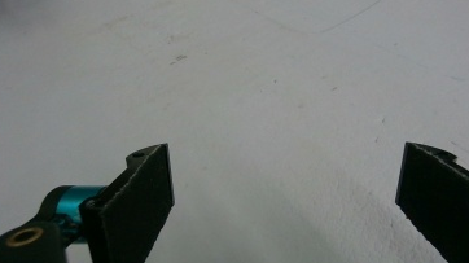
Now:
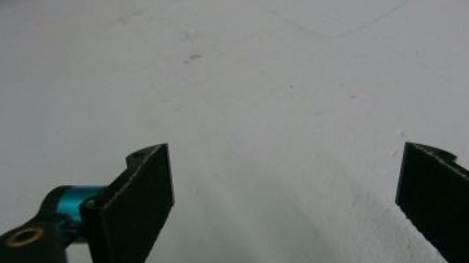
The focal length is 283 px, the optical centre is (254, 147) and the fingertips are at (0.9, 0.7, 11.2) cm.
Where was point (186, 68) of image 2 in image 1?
[173, 69]
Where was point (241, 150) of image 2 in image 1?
[228, 144]
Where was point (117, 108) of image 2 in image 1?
[106, 110]
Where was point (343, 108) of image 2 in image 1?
[326, 99]
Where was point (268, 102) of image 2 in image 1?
[253, 98]
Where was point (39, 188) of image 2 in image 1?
[33, 189]
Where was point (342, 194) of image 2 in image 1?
[327, 181]
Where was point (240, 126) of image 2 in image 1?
[226, 121]
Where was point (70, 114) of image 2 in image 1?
[60, 118]
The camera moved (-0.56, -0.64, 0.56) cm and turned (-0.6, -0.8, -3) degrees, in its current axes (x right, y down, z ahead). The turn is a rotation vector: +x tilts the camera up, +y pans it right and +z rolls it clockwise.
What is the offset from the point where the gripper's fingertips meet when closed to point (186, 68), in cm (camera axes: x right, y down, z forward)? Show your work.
Match in image 1: (173, 69)
Lens distortion: small
Without the rotation = (173, 69) rotated by (0.6, 0.8, 3) degrees = (181, 62)
Parallax in y = 62 - 68 = -6 px, too small to triangulate
Depth ≈ 21.9 cm
Right of the camera = (x - centre x) * depth / focal length = (186 - 254) * 21.9 / 283 = -5.3 cm
Down from the camera = (y - centre y) * depth / focal length = (68 - 147) * 21.9 / 283 = -6.1 cm
Offset = (right, down, depth) - fingertips = (-5.3, -6.1, 21.9) - (0.9, 0.7, 11.2) = (-6.2, -6.8, 10.7) cm
Between the fingers? no
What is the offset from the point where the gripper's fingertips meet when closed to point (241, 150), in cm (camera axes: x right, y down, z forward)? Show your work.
Match in image 1: (228, 144)
Lens distortion: small
Without the rotation = (228, 144) rotated by (0.6, 0.8, 3) degrees = (232, 140)
Parallax in y = 140 - 150 = -10 px
Pixels from centre = 140 - 147 = -7 px
Depth = (focal length * move down - pixels from centre * move ahead) / parallax = (283 * (-0.64) - (-7) * 0.56) / (-10) = (-181.12 - (-3.92)) / (-10) = -177.2 / (-10) = 17.7 cm
Right of the camera = (x - centre x) * depth / focal length = (241 - 254) * 17.7 / 283 = -0.8 cm
Down from the camera = (y - centre y) * depth / focal length = (150 - 147) * 17.7 / 283 = 0.2 cm
Offset = (right, down, depth) - fingertips = (-0.8, 0.2, 17.7) - (0.9, 0.7, 11.2) = (-1.7, -0.5, 6.5) cm
Between the fingers? no
